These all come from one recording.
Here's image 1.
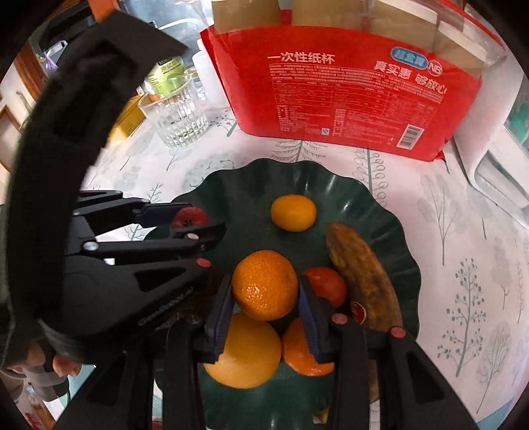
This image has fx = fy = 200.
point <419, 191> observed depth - 7.1 inches
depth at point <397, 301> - 4.2 inches
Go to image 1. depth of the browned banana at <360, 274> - 4.8 inches
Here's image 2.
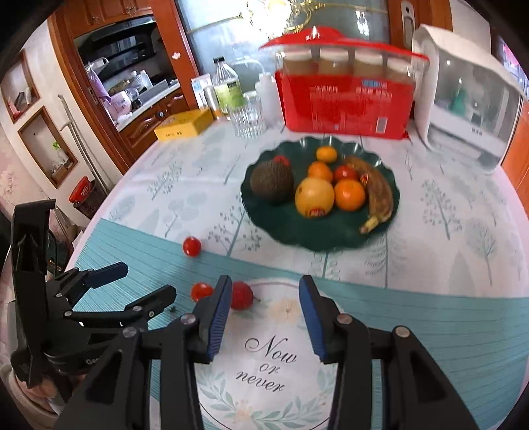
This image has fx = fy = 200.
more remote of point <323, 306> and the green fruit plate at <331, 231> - the green fruit plate at <331, 231>
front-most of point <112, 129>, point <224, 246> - point <224, 246>
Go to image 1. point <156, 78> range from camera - 10.0 inches
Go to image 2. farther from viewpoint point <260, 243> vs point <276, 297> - point <260, 243>
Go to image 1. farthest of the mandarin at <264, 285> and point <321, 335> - the mandarin at <264, 285>
